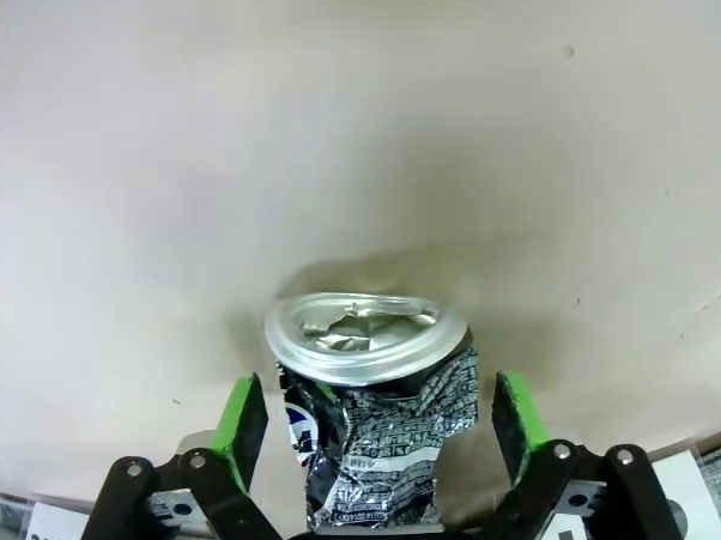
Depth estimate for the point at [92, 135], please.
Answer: 12.8 centimetres
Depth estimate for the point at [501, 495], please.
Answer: 19.2 centimetres
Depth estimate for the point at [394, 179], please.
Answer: 13.2 centimetres
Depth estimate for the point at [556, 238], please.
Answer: 13.7 centimetres
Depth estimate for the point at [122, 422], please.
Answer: 18.3 centimetres
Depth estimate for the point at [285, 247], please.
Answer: 14.3 centimetres
